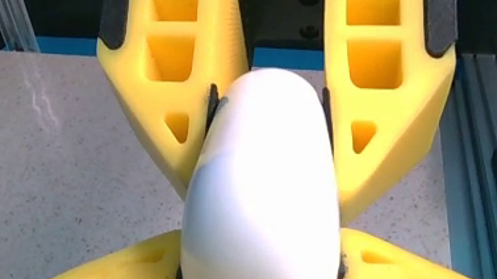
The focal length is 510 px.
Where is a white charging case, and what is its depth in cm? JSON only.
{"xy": [262, 195], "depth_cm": 6.1}
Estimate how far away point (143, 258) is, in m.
0.075
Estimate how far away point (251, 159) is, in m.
0.066
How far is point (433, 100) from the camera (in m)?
0.095
